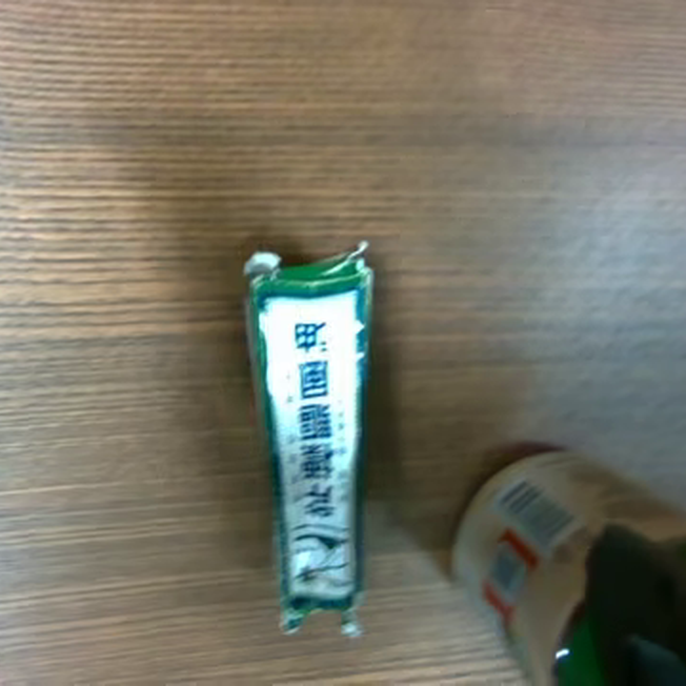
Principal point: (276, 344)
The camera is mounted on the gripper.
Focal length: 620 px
- pos of the green packet relative to cam, x right, y up, z backward, in centimetres
= (0.8, 0.9, -13.7)
- With x right, y up, z backward as the camera axes, give the position of the barcode strip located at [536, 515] relative to the gripper's fingertips in centimetres.
= (7.7, -1.6, -8.3)
